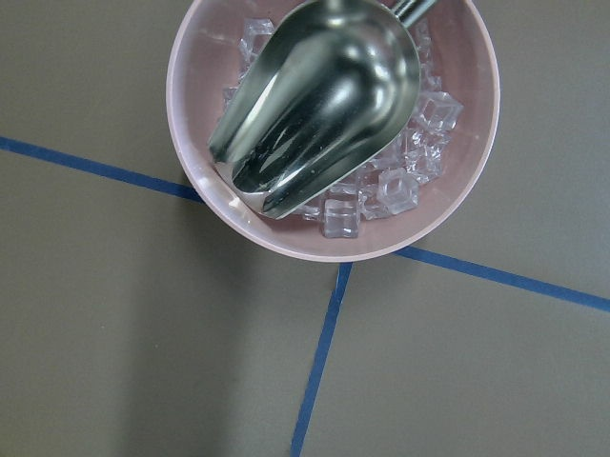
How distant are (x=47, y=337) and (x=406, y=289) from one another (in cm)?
29.9

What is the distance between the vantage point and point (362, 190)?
12.49 inches

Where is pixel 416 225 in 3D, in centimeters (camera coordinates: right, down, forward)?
(7.1, -0.1, 28.2)

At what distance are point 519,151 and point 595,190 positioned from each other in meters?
0.07

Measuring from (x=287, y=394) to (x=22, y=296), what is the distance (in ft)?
0.76

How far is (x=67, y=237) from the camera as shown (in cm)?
36.1

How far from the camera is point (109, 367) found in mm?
364

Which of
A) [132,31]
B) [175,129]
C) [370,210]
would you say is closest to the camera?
[175,129]

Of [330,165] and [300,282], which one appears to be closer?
[330,165]

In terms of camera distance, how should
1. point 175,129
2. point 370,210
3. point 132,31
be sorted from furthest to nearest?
point 132,31 > point 370,210 > point 175,129

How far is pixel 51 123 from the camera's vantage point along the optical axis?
35.8 cm

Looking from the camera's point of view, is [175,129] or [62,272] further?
[62,272]

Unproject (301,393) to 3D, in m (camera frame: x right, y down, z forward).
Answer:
(-0.004, 0.139, 0.366)

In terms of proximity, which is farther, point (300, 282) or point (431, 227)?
point (300, 282)

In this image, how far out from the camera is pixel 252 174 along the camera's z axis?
29.7 cm

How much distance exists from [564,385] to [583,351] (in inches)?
1.27

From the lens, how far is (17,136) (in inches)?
14.09

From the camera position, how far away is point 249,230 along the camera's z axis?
27.2cm

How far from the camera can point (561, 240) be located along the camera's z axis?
1.200 ft

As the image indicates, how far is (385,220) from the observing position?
31.6cm

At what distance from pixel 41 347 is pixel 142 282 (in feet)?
0.33

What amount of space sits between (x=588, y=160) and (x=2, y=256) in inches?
19.28

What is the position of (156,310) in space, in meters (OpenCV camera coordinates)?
(-0.123, 0.069, 0.363)
